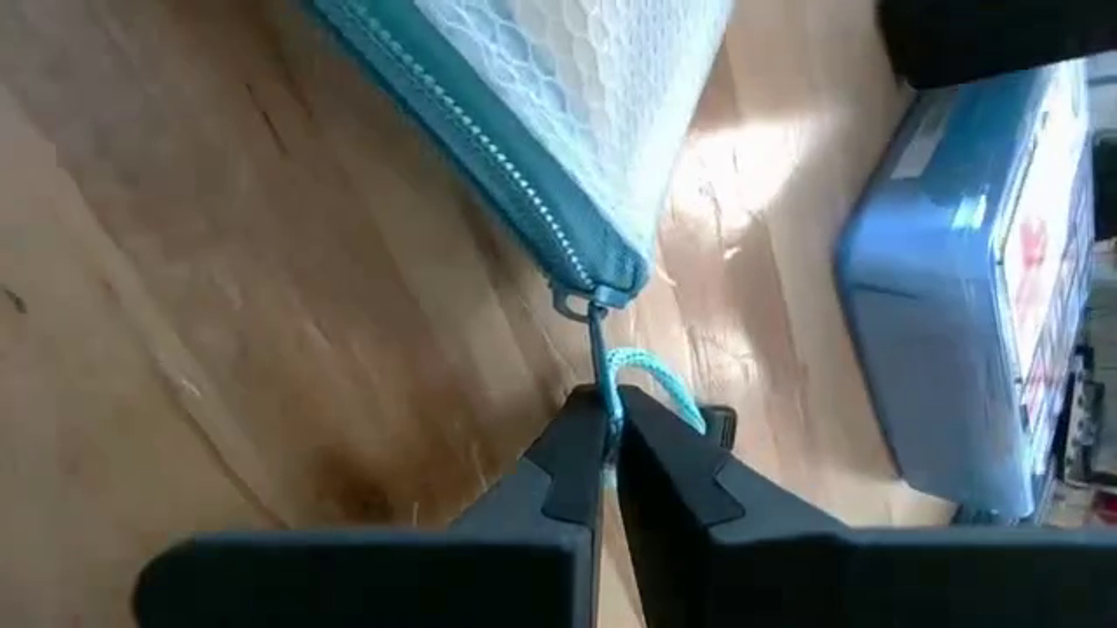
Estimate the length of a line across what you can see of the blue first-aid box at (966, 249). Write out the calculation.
Real size ≈ 15.5 cm
Edge pixels: (913, 483), (1007, 75)
Size in pixels = √((1007 − 913)² + (483 − 75)²) = 419 px
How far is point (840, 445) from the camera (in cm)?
19.5
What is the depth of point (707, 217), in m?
0.136
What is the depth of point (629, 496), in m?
0.089
